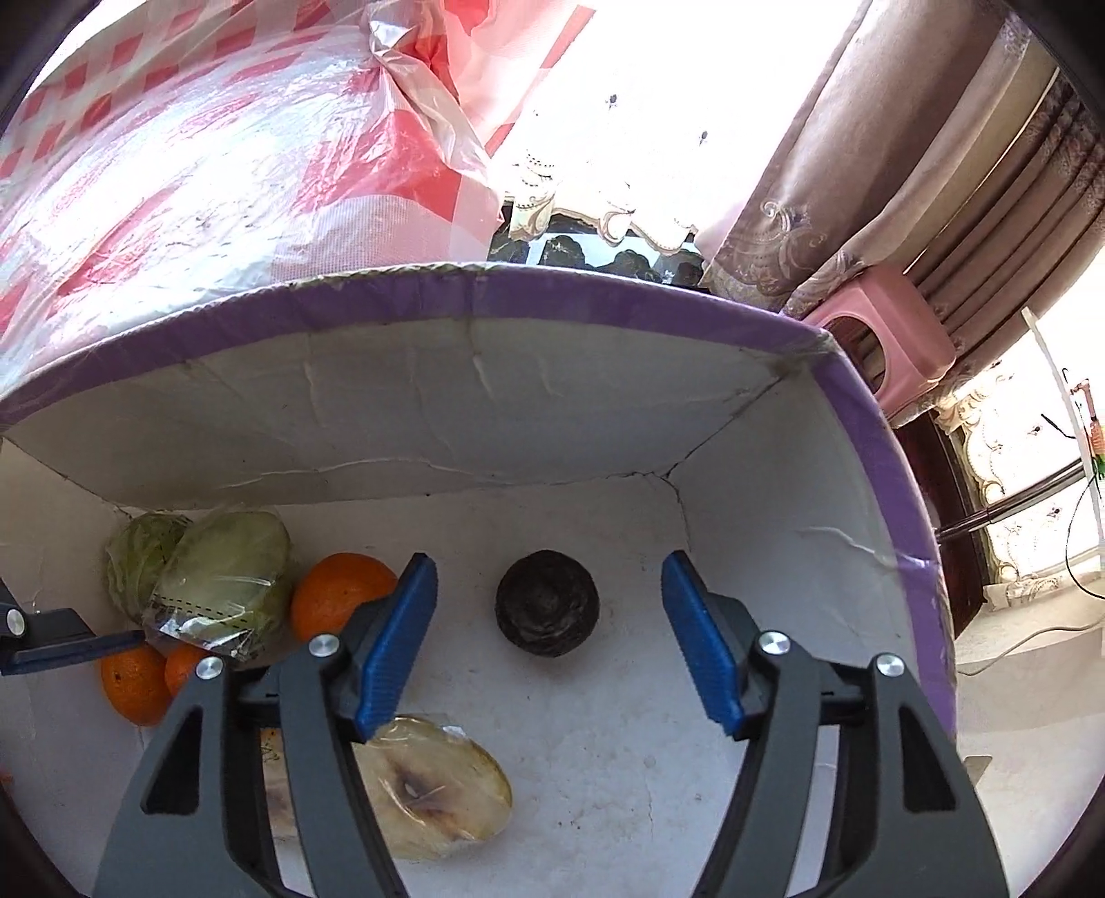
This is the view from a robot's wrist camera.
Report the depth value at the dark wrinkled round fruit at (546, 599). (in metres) about 0.15 m
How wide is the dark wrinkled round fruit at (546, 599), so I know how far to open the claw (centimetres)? about 4 cm
